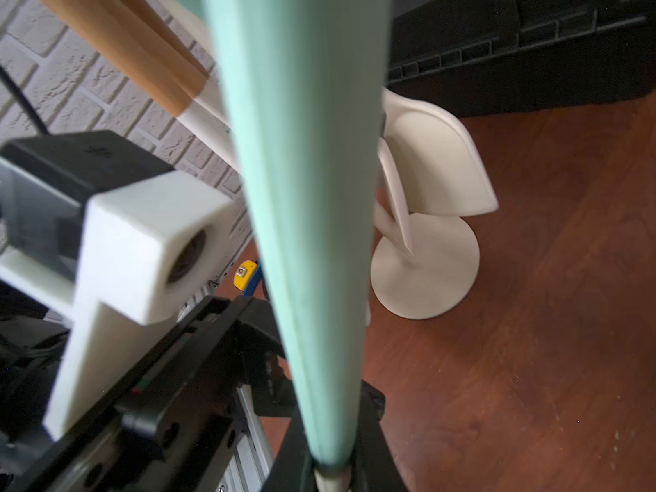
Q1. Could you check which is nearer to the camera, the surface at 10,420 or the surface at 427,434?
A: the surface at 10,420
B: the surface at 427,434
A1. A: the surface at 10,420

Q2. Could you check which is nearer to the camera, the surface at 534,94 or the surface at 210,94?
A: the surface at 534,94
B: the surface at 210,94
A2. B: the surface at 210,94

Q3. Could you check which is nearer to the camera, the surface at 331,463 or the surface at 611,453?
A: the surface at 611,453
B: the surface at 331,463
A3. B: the surface at 331,463

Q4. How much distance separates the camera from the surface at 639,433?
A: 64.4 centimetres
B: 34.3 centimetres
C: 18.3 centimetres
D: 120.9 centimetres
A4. C: 18.3 centimetres

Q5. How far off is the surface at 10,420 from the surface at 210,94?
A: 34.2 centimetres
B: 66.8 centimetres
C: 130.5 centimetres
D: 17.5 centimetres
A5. D: 17.5 centimetres

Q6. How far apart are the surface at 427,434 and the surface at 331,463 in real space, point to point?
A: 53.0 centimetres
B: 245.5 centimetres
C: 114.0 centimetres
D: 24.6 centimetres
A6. D: 24.6 centimetres

